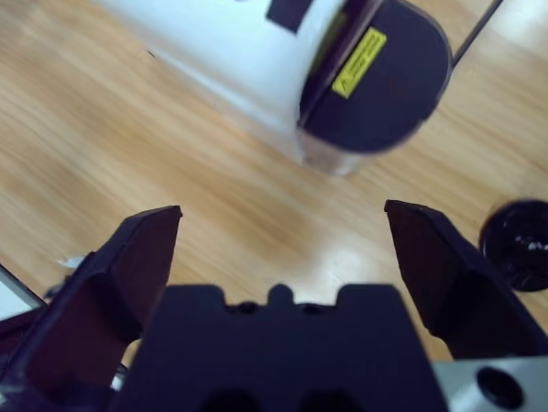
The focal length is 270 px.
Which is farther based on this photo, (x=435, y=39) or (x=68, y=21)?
(x=68, y=21)

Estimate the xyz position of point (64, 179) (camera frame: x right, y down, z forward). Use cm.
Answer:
(-30.5, -3.8, 40.3)

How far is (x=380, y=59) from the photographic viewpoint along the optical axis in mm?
181

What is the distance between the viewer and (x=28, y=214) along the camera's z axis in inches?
16.16

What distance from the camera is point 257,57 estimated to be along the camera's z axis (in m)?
0.16

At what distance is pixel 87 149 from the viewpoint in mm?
398

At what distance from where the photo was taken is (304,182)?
0.35 metres

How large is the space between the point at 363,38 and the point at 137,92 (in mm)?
325

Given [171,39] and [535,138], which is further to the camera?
[535,138]

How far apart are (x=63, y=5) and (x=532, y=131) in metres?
0.66

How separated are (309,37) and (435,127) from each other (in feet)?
0.87

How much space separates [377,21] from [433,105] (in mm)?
66

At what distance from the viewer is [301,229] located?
354 mm

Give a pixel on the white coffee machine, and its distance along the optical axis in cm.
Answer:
[226, 44], 16.3 cm

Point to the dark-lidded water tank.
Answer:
(378, 76)

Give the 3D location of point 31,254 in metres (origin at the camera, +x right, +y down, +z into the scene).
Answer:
(-0.366, 0.073, 0.409)

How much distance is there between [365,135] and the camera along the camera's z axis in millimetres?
182

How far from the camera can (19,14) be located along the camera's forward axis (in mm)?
417

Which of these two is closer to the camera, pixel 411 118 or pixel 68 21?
pixel 411 118
